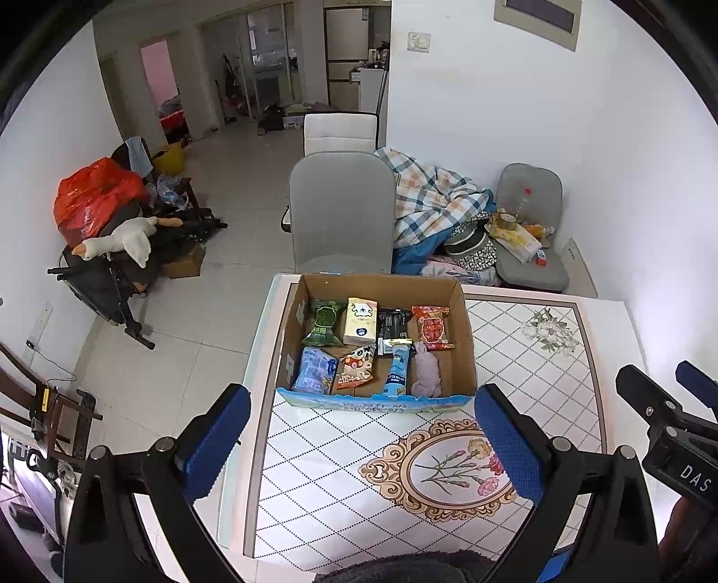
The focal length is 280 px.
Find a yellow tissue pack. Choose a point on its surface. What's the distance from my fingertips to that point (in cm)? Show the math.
Where the fingertips would meet: pixel (360, 376), depth ≈ 13.1 cm
Yellow tissue pack: pixel (360, 320), depth ≈ 55.3 cm
Ahead = object depth − fingertip depth = 55.3 − 13.1 = 42.2 cm
Right of the fingertips ≈ -0.1 cm
Down from the fingertips ≈ -0.3 cm
Straight-line distance = √(ahead² + right² + down²) = √(42.2² + (-0.1)² + (-0.3)²) = 42.2 cm
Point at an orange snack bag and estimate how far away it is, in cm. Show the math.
Location: (356, 368)
Opposite edges: (353, 387), (356, 349)
Apparent span = √((356 − 353)² + (387 − 349)²) = 38 px
True span ≈ 7.3 cm
Distance = focal length × true span / apparent span = 280 × 7.3 / 38 = 53.8 cm
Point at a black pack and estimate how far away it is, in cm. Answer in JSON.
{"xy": [393, 325], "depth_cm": 57.2}
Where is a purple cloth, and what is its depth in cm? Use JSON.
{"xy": [425, 370], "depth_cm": 49.9}
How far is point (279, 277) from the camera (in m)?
0.687
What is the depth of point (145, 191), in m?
1.338
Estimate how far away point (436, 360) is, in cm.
51.1
